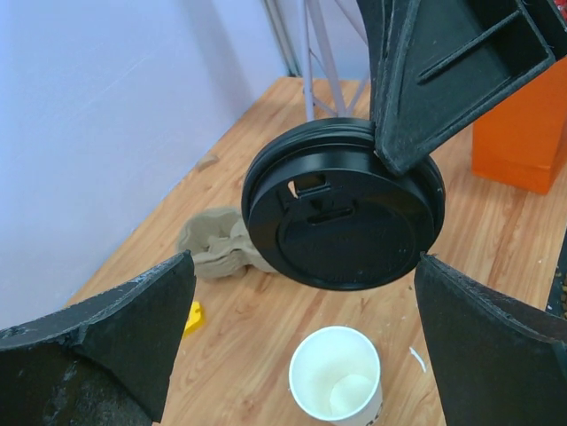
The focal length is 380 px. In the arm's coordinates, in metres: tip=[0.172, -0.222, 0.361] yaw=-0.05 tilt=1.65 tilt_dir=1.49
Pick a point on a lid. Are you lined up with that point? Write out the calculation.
Lid: at (342, 213)
Going straight down, the gripper lands: below the picture
Gap right in the picture ≈ 0.017 m
Gap up in the picture ≈ 0.016 m
Picture right, in the arm's axes = (cos(yaw), sin(yaw)) = (cos(-0.05), sin(-0.05)) = (0.999, -0.050)
Picture up, in the arm's axes = (-sin(yaw), cos(yaw)) = (0.050, 0.999)
Move = gap right · picture right + gap up · picture up = 0.017 · (0.999, -0.050) + 0.016 · (0.050, 0.999) = (0.018, 0.015) m
Goal = tip + move = (0.172, -0.222) + (0.018, 0.015) = (0.190, -0.207) m
Length of the move = √(0.018² + 0.015²) = 0.023 m
Lined up (within 0.02 m)? 0.023 ≥ 0.02, so no
